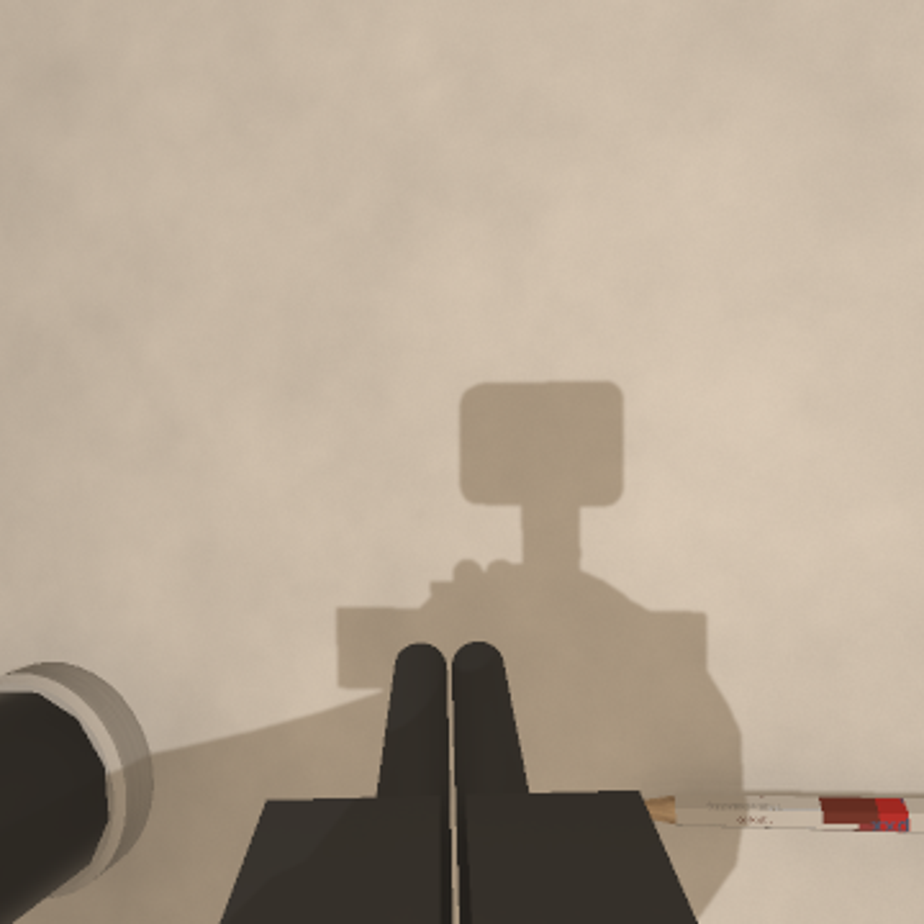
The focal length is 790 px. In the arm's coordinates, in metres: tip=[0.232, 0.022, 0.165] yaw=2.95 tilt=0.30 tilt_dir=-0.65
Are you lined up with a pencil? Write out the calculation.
Pencil: pixel (897, 814)
Going straight down, the gripper lands at: (552, 573)
Error right in the picture ≈ 0.103 m
Error up in the picture ≈ -0.071 m
Picture right, in the arm's axes = (cos(yaw), sin(yaw)) = (cos(2.95), sin(2.95)) = (-0.982, 0.190)
Picture up, in the arm's axes = (-sin(yaw), cos(yaw)) = (-0.190, -0.982)
Move = error right * picture right + error up * picture up = 0.103 * (-0.982, 0.190) + (-0.071) * (-0.190, -0.982) = (-0.088, 0.089) m
New position = tip + move = (0.232, 0.022) + (-0.088, 0.089) = (0.144, 0.111) m
Distance to move = sqrt((-0.088)^2 + 0.089^2) = 0.125 m
Lined up (within 0.02 m)? 0.125 >= 0.02, so no
